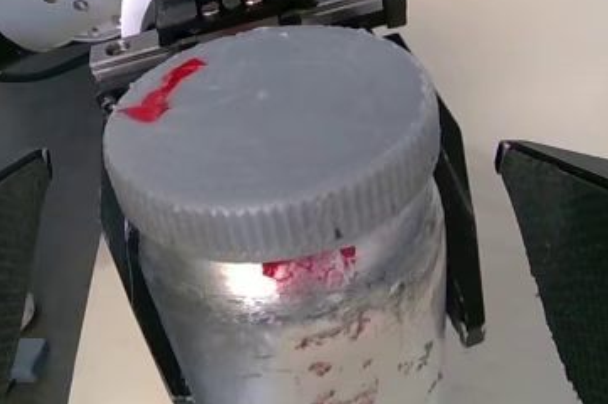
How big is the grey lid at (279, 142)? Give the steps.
True size ≈ 4.3 cm
Opposite edges: (107, 162), (438, 125)
Apparent size = sqrt((438 - 107)^2 + (162 - 125)^2) = 333 px
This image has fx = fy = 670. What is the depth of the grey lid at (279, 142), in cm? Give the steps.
Depth = focal length * true size / apparent size = 670 * 4.3 / 333 = 8.7 cm
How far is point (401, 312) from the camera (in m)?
0.09
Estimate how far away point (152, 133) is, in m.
0.09
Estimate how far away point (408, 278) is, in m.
0.09
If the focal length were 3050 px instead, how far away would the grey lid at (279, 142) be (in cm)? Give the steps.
Depth = focal length * true size / apparent size = 3050 * 4.3 / 333 = 39.4 cm
